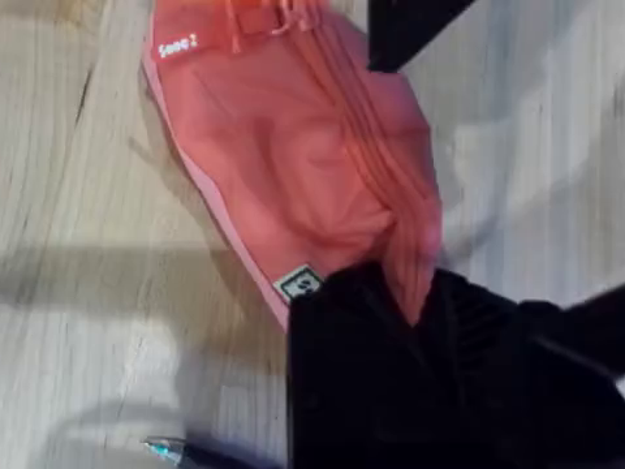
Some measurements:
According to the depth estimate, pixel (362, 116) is 19.4 centimetres from the camera.
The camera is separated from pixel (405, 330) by 15.7 centimetres.
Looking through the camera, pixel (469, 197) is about 29.5 centimetres away.
